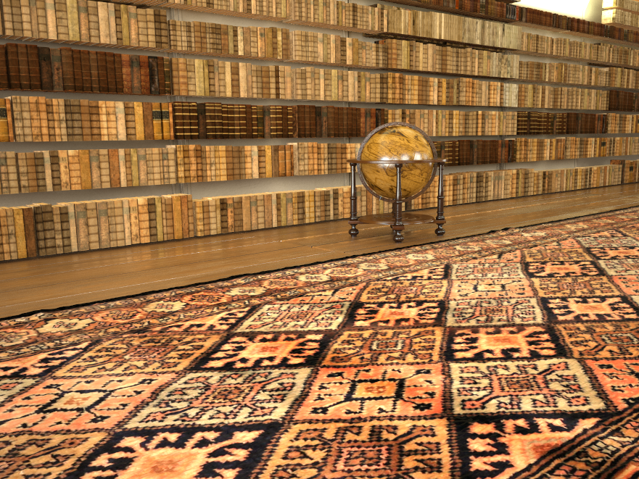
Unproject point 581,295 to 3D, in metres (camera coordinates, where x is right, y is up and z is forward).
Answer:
(2.03, -0.43, 4.95)

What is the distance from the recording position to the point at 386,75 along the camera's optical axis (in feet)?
35.5

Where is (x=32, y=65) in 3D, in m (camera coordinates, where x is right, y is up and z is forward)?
(-3.16, 1.92, 7.16)

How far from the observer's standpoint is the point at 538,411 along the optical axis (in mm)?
2876

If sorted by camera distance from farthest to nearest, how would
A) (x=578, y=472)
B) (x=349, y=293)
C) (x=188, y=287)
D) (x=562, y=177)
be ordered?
(x=562, y=177), (x=188, y=287), (x=349, y=293), (x=578, y=472)

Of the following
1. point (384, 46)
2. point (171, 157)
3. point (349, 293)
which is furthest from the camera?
point (384, 46)

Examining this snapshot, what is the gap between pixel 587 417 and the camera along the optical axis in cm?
281

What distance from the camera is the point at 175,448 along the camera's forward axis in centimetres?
260

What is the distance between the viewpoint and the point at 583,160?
16628 mm

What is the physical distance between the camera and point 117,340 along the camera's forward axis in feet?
13.2

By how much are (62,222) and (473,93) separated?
26.9 ft

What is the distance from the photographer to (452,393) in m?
3.09

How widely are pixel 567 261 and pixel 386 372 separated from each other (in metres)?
3.61

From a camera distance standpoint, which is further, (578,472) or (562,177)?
(562,177)

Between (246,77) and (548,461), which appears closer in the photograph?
(548,461)

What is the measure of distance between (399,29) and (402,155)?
401 centimetres

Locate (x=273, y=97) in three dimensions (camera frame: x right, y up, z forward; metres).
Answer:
(-0.66, 2.04, 9.30)

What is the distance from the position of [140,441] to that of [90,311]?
7.57ft

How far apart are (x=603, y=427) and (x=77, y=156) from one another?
659 cm

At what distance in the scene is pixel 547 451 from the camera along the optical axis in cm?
251

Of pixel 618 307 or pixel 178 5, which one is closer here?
pixel 618 307

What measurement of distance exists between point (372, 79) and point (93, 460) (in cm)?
893

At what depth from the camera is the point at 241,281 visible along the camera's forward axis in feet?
18.5
